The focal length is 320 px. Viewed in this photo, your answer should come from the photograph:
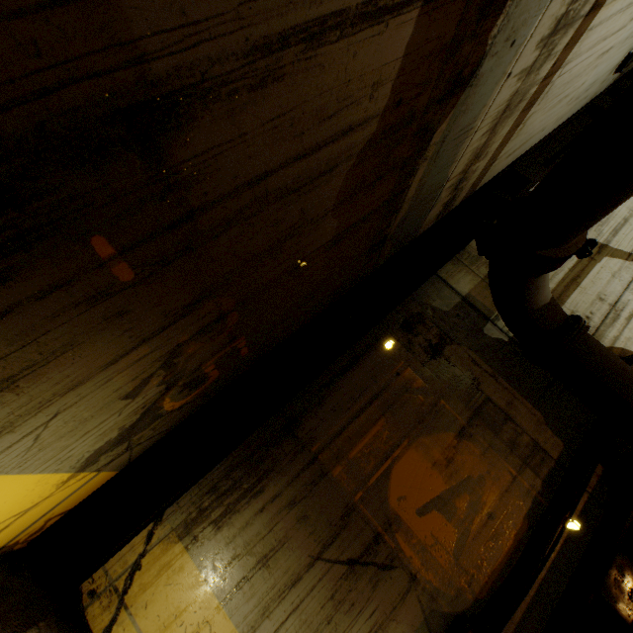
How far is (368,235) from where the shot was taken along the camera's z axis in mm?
2830

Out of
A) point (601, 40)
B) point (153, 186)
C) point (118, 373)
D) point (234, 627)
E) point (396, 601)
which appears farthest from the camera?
point (601, 40)

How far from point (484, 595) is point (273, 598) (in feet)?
6.06

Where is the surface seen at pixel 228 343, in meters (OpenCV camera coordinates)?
(-0.66, 0.21, 2.40)

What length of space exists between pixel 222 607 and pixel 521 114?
5.55 metres

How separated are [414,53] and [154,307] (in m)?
1.69

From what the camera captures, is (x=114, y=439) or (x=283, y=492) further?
(x=283, y=492)

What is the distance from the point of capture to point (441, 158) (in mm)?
2709

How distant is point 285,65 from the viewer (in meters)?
1.05

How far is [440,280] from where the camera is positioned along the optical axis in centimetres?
420

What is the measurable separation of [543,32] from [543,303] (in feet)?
7.09

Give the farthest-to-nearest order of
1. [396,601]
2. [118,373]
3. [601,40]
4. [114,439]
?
[601,40] → [396,601] → [114,439] → [118,373]

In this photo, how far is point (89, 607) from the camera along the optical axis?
2.52 m

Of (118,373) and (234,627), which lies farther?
(234,627)

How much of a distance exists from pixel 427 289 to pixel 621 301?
2743mm

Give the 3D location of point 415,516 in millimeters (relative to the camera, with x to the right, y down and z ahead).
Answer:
(943, 1900, 3002)

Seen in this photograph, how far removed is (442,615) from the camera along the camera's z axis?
106 inches

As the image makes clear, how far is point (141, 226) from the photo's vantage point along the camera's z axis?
3.65 ft

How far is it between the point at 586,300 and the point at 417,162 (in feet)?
11.7

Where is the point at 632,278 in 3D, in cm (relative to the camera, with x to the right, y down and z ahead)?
(452, -54, 453)

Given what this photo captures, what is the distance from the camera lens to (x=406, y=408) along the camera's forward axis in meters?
3.43

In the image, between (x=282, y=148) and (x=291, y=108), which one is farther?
(x=282, y=148)

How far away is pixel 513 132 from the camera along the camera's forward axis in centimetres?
375
